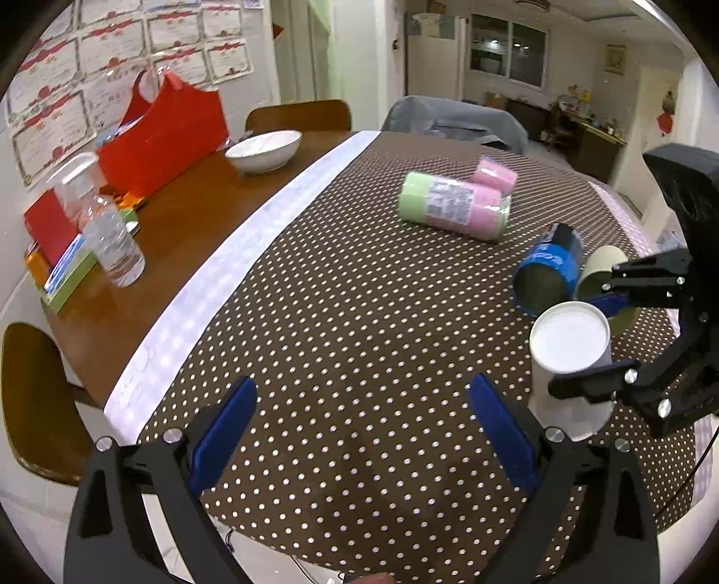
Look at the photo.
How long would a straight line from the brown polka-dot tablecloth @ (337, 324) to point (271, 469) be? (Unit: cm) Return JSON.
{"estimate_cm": 13.5}
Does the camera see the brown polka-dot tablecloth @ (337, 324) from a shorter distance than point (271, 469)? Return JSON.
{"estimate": false}
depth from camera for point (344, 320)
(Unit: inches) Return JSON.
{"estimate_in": 9.7}
